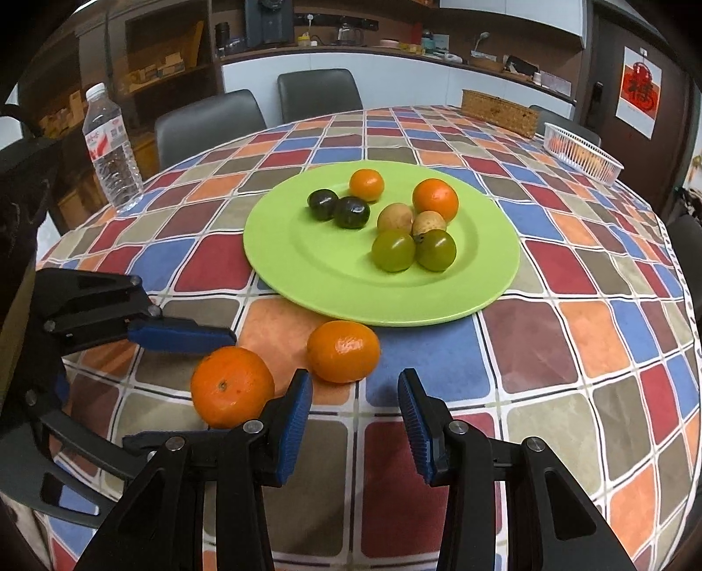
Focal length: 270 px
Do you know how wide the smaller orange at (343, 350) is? 0.035m.
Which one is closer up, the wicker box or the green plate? The green plate.
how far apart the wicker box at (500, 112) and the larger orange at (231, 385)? 0.933m.
